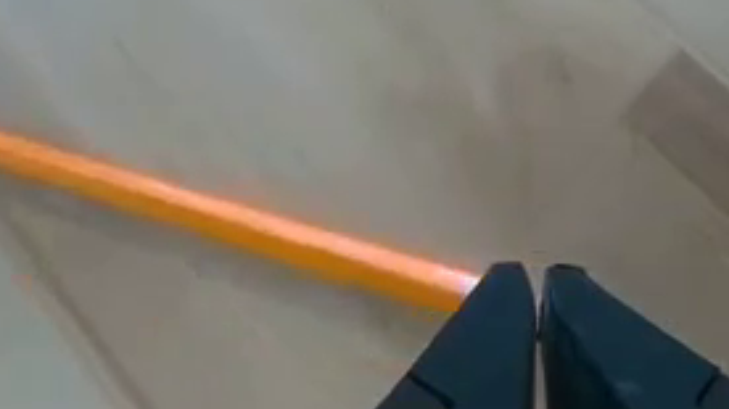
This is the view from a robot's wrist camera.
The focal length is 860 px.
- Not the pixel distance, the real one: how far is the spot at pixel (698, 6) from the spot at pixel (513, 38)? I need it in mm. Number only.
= 27
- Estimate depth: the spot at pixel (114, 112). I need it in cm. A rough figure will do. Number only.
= 18
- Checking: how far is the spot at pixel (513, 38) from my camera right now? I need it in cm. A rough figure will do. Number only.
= 12
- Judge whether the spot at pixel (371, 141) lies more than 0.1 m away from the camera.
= yes
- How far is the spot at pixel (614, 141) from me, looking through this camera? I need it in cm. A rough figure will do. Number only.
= 11
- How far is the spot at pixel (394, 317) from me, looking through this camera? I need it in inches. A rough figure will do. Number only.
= 6
